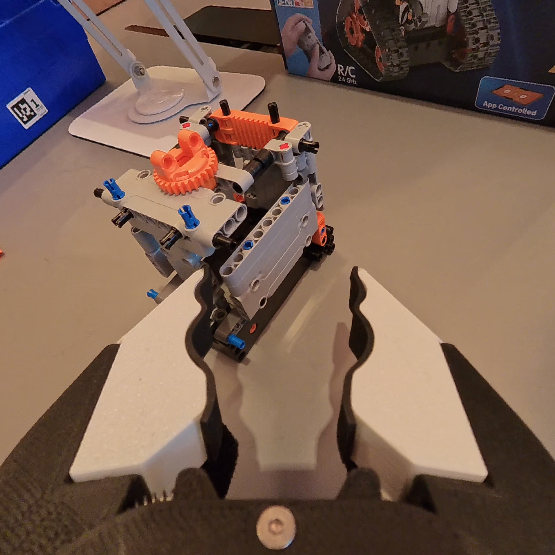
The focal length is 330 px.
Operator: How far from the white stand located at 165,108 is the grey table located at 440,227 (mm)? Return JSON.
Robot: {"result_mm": 338}
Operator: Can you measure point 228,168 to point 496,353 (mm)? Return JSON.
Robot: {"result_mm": 164}
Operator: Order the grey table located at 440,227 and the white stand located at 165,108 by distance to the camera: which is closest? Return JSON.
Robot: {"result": "grey table"}
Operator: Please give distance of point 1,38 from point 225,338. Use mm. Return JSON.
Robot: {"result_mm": 454}
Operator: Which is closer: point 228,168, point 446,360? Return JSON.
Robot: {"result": "point 446,360"}
